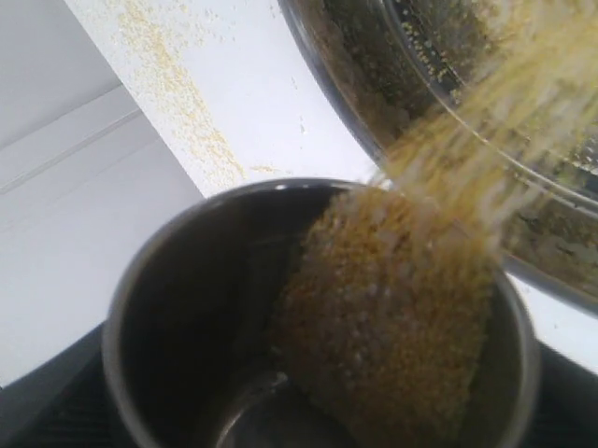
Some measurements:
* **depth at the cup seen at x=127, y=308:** 0.08 meters
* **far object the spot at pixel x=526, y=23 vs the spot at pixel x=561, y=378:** the spot at pixel x=526, y=23
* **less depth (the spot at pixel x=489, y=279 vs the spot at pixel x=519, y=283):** the spot at pixel x=489, y=279
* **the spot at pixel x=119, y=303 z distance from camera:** 0.08 meters
